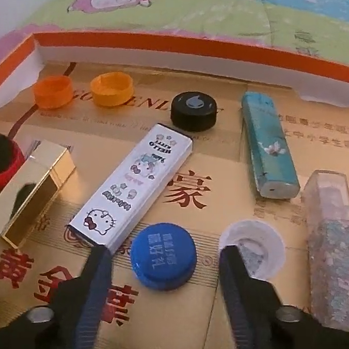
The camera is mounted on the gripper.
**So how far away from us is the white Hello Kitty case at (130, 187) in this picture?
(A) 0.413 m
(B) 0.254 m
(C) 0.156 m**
C

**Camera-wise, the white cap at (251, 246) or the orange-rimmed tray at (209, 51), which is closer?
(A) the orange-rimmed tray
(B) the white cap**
B

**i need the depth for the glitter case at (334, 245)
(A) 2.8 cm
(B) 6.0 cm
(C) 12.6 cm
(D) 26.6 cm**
C

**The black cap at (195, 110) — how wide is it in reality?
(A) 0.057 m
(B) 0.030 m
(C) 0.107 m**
B

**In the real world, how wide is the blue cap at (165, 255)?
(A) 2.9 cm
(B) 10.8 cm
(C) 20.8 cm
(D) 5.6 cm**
A

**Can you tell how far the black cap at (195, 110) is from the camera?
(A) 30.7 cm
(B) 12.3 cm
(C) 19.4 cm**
C

